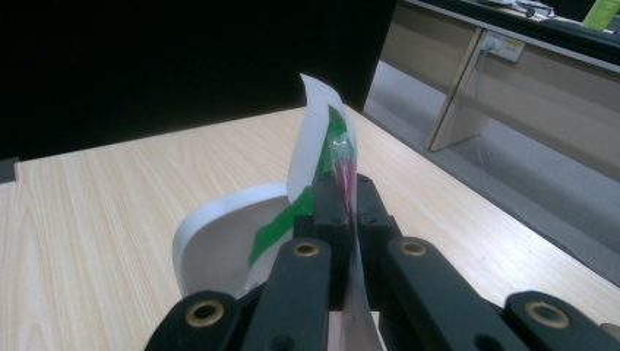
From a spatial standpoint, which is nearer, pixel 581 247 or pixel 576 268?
pixel 576 268

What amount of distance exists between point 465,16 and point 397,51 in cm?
50.4

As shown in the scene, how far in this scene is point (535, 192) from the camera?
5.806 feet

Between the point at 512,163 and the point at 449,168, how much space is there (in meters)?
0.497

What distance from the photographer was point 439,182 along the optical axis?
1.636 feet

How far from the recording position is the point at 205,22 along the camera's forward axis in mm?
739

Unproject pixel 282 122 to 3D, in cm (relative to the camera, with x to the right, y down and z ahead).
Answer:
(-4.7, -9.4, 56.2)

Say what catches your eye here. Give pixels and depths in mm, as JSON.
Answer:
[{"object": "bench", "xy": [110, 212], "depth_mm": 352}, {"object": "round white lid", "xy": [220, 234], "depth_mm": 143}, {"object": "bag", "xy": [322, 138], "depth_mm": 122}]

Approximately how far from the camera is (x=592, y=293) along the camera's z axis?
368mm

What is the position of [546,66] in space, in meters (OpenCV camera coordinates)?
(1.002, -0.462, 1.337)

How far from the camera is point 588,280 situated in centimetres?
38.4

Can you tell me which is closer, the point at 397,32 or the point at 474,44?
the point at 474,44

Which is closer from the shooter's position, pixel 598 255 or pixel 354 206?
pixel 354 206

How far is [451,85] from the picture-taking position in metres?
1.664

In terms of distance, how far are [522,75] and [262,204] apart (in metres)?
1.668

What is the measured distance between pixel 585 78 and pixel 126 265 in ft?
5.454

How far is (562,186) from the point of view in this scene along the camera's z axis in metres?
1.862

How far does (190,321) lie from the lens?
0.054 meters
